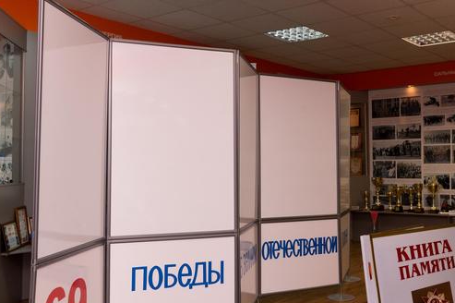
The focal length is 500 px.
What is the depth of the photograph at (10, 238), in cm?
436.1
